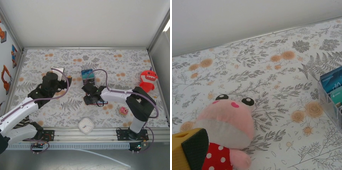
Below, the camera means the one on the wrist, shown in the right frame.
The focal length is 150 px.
For the next grasp on the plush toy located at (228, 121), shift left or shift right?
[A] right [B] left
B
How much reach is still needed along the approach axis to get level with the plush toy located at (228, 121)?
[A] 133 millimeters [B] 193 millimeters
A
